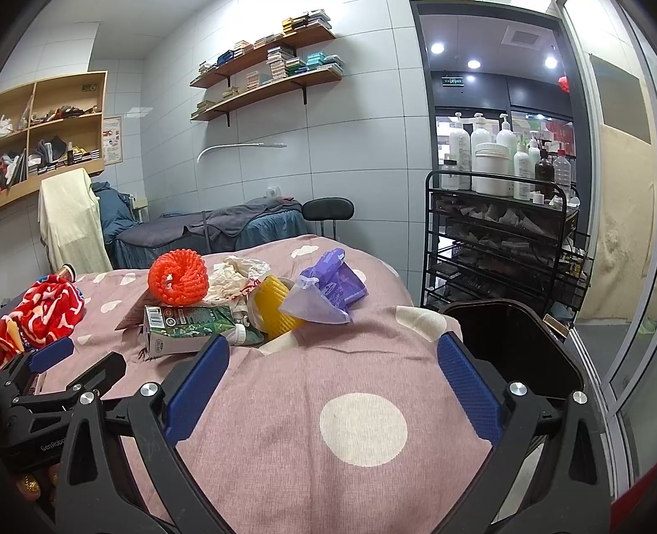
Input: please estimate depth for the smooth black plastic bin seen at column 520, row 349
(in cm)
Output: about 38.1 centimetres
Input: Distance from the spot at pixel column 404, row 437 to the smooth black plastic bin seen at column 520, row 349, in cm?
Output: about 39.2 centimetres
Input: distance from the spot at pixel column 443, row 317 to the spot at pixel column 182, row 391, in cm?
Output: about 30.6 centimetres
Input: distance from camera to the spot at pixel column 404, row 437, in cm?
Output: about 15.6 centimetres
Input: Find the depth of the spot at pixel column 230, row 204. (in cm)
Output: about 188.3 centimetres
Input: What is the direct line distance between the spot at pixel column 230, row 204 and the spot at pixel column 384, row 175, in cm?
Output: about 121.4 centimetres
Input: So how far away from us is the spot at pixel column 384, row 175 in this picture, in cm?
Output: about 133.6 centimetres
